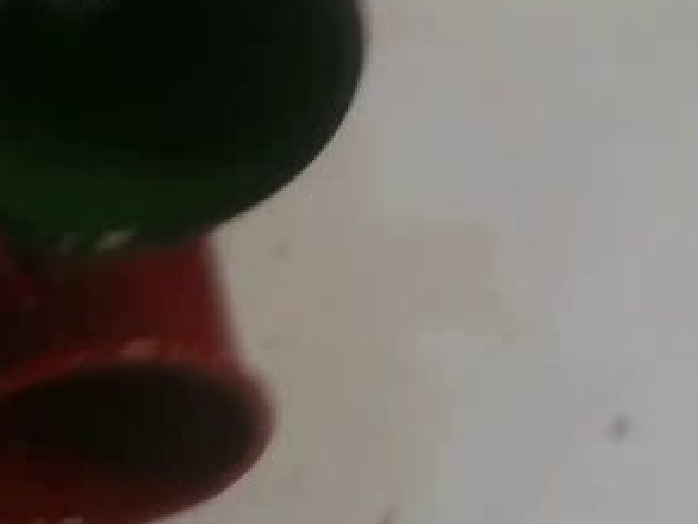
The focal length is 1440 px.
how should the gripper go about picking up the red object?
gently, by its outer wall or rim
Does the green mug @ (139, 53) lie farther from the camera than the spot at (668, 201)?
no
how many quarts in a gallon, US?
4 quarts
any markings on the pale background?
a few small dark specks
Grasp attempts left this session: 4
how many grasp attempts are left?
4 attempts
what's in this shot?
A blurry close-up of a dark green and a red cup-like object with open, shadowed ends, against a pale off-white surface.
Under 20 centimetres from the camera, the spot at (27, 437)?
no
